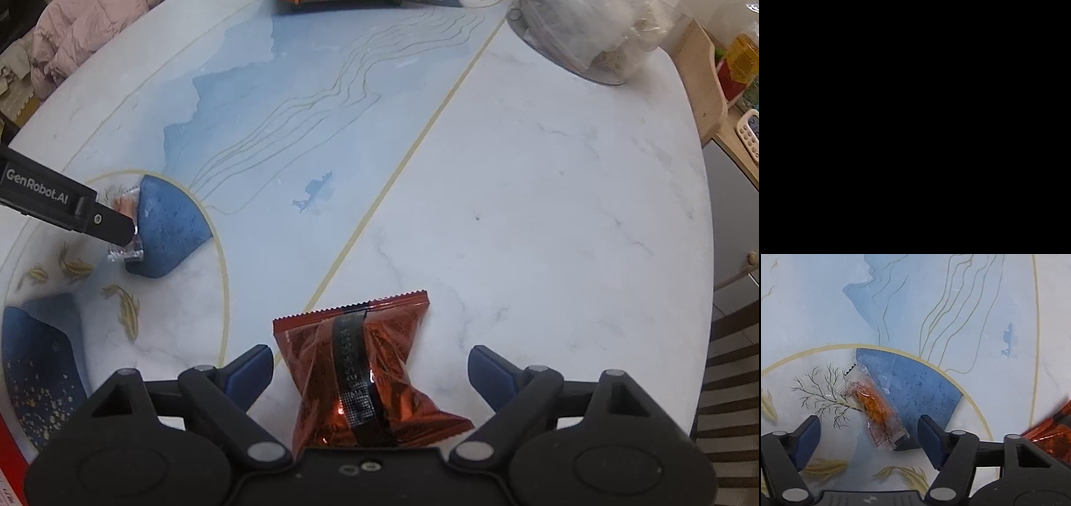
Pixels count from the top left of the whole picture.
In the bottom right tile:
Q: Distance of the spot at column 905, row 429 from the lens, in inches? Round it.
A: That's 7 inches.
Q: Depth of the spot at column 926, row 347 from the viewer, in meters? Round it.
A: 0.21 meters.
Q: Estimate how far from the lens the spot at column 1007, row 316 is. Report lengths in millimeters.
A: Depth: 238 millimeters.
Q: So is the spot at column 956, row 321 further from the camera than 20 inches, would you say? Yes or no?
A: no
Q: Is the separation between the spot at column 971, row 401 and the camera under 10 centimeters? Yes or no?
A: no
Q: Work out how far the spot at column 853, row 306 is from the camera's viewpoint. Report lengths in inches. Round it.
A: That's 7 inches.
